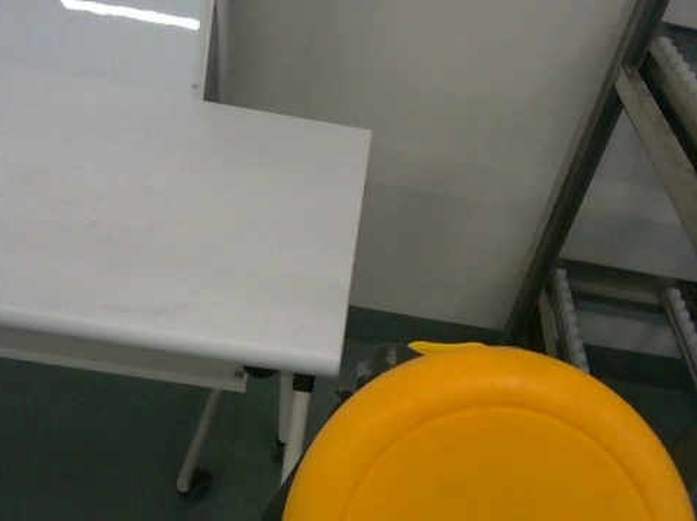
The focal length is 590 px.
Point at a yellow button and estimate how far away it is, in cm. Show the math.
Pixel: (484, 486)
Endpoints: (293, 486), (681, 486)
Span in the image = 681 - 293 = 388 px
True span ≈ 4.1 cm
Distance from the camera = focal length · true span / span in the image = 590 · 4.1 / 388 = 6.2 cm
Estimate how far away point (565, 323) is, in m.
1.23
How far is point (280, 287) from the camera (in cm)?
53.2
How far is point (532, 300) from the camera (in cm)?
121.6
